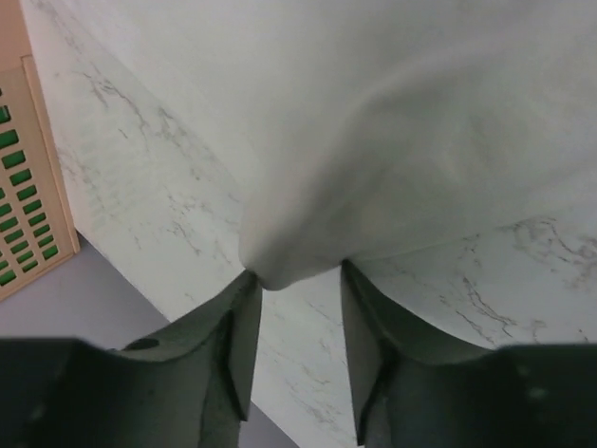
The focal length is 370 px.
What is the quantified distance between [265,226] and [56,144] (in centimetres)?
21.3

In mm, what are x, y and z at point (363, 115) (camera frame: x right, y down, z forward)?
(18, -30, 102)

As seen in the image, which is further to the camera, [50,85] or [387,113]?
[50,85]

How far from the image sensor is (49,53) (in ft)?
0.657

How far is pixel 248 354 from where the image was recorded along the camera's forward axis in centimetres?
11.7

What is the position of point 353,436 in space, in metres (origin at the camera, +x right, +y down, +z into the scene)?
(0.037, 0.141, 0.245)

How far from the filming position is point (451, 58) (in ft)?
0.276

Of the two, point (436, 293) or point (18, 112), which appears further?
point (18, 112)

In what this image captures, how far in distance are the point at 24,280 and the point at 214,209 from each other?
0.305 metres

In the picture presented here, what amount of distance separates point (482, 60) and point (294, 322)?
0.518ft

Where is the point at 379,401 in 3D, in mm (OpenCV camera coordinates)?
(18, 40, 82)

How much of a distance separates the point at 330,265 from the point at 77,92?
172 mm

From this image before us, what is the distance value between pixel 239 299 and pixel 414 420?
5.7 cm

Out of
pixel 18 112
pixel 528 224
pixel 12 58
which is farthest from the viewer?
pixel 18 112

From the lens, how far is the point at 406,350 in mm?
64

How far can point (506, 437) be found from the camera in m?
0.037

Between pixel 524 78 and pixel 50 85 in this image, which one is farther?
pixel 50 85

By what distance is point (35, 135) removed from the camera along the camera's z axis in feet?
0.844

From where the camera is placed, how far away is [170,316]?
0.343 m

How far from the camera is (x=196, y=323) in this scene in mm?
87

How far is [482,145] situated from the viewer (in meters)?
0.091

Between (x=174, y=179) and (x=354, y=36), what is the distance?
13.0 centimetres

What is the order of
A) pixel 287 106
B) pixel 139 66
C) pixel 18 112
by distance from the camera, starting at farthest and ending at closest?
pixel 18 112, pixel 139 66, pixel 287 106
